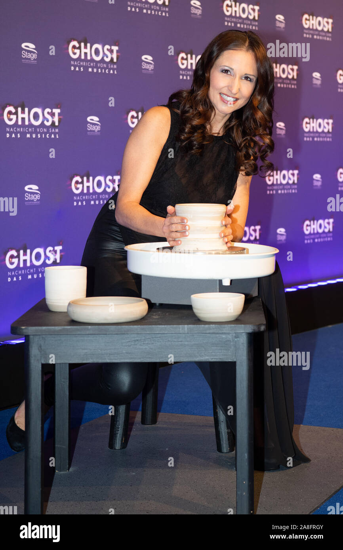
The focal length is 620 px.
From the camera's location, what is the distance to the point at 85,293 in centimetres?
165

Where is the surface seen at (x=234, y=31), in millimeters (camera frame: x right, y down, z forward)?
(210, -808, 2061)

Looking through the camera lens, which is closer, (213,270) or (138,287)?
(213,270)

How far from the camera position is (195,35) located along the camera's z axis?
395 centimetres

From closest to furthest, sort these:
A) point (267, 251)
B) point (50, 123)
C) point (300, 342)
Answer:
point (267, 251)
point (50, 123)
point (300, 342)

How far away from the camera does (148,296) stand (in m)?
1.67

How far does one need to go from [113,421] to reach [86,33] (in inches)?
82.4

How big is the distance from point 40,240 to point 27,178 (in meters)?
0.32

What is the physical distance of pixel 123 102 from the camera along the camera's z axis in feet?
11.6

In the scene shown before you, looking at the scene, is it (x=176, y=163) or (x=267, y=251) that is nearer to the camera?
(x=267, y=251)

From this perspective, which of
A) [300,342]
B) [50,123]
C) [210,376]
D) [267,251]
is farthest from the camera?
[300,342]

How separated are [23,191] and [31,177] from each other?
9 centimetres

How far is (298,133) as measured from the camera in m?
4.75

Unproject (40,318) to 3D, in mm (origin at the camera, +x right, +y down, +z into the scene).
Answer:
(-317, 105, 1506)

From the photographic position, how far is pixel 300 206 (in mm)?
4816

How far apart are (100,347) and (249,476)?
1.59ft

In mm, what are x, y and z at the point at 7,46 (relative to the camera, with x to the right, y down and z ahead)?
(-787, -1097, 2977)

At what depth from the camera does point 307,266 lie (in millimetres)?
4902

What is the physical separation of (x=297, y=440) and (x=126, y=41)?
237 cm

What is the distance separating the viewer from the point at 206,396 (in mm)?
3178

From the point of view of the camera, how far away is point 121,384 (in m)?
1.93

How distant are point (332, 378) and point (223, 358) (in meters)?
2.21

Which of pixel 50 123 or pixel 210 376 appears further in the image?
pixel 50 123
